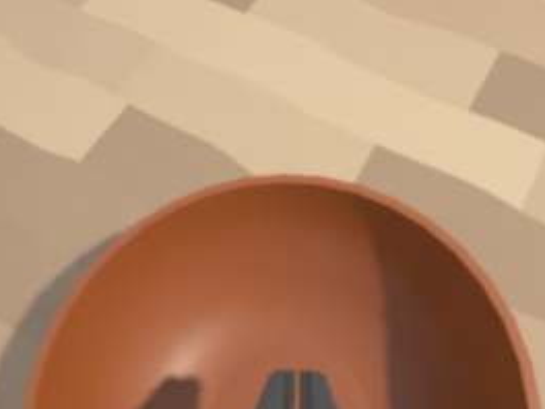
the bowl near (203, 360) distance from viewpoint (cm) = 21
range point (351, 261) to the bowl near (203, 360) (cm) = 6
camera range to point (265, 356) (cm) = 21
